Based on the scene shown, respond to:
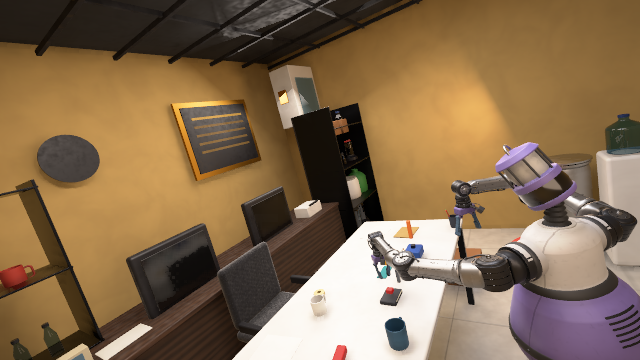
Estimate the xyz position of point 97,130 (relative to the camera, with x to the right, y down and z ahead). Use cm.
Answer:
(-203.9, -45.4, 260.0)

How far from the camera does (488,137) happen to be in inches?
130.72

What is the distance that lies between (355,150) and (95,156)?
118.10 inches

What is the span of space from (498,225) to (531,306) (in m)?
3.008

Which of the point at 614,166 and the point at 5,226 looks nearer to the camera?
the point at 5,226

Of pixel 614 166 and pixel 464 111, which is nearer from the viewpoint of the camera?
pixel 614 166

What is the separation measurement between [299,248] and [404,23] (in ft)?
9.597

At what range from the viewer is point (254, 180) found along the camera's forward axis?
4119 millimetres

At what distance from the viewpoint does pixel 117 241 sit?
2.631m

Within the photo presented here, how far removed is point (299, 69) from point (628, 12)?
3.356 metres

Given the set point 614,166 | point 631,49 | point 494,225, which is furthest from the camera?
point 494,225

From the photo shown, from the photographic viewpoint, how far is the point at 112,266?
8.456 ft

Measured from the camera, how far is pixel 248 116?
4.082 meters

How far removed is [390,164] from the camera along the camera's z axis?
13.207ft

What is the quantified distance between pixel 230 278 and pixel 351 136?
9.044ft

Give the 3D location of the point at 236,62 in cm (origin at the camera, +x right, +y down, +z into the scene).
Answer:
(-120.4, -169.4, 408.8)

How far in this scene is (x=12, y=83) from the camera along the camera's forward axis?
217.9cm

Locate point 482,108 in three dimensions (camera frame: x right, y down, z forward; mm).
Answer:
(1874, -825, 3271)

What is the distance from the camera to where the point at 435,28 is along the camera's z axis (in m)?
3.290

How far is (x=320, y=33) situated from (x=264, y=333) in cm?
361.3

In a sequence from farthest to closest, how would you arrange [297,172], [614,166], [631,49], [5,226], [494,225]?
1. [297,172]
2. [494,225]
3. [631,49]
4. [614,166]
5. [5,226]

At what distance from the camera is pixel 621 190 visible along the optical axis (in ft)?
7.374

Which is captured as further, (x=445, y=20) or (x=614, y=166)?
(x=445, y=20)
